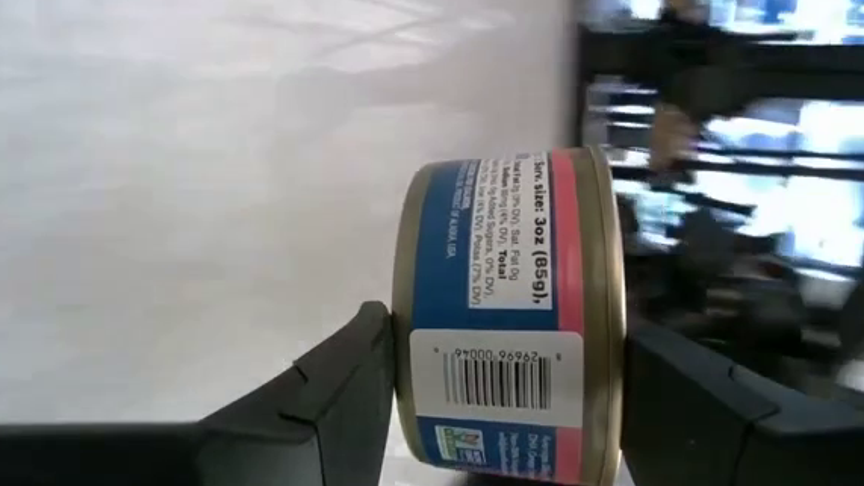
**How long is the can seen at [509, 273], measured along its longest visible side? A rough figure will do.**
65 mm, roughly.

**How wide must the gripper open to fit around the can seen at [509, 273]? A rough figure will do.**
Best guess: 42 mm.

**how far away is the can seen at [509, 273] from the camera in this shot
A rough figure will do.**
I'd estimate 90 mm.

